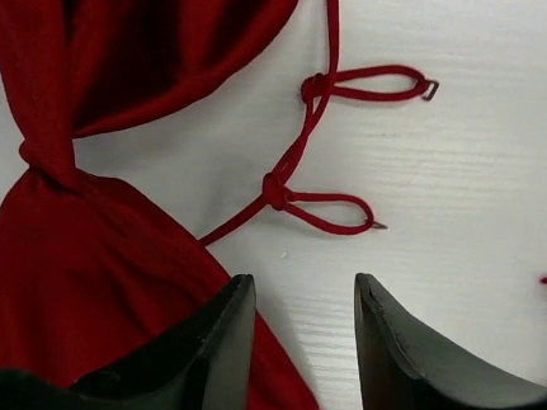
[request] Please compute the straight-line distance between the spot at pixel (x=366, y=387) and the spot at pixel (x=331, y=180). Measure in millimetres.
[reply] 111 mm
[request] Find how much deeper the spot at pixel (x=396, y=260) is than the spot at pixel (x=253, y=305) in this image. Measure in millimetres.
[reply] 75 mm
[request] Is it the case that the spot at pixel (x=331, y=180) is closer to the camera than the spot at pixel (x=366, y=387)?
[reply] nope
